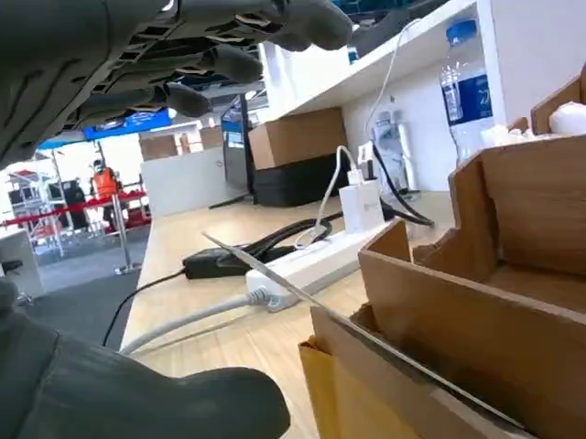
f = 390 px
<question>I need to know which of the spot at (526,273) and the spot at (356,368) is farther from the camera.
A) the spot at (526,273)
B) the spot at (356,368)</question>
<answer>A)</answer>
<question>I need to know which of the spot at (517,189) and the spot at (524,317) is farther from the camera.
A) the spot at (524,317)
B) the spot at (517,189)</question>
<answer>B)</answer>
<question>0.08 metres: is the spot at (497,188) farther than that from the camera?
A) No
B) Yes</question>
<answer>B)</answer>
<question>How far into the scene is the spot at (309,358), counting from the camera?
A) 1.259 metres
B) 0.150 metres
C) 0.619 metres
D) 0.304 metres</question>
<answer>B)</answer>
